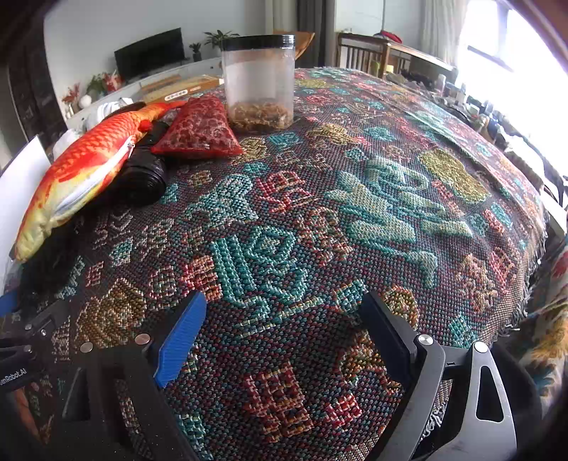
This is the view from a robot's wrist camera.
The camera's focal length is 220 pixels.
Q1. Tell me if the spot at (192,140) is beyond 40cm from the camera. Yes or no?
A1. No

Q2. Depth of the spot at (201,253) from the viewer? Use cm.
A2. 13.8cm

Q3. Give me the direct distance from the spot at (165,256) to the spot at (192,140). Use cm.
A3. 10.9cm

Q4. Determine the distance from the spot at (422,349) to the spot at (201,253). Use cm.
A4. 13.4cm

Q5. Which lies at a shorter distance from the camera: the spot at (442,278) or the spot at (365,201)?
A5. The spot at (442,278)

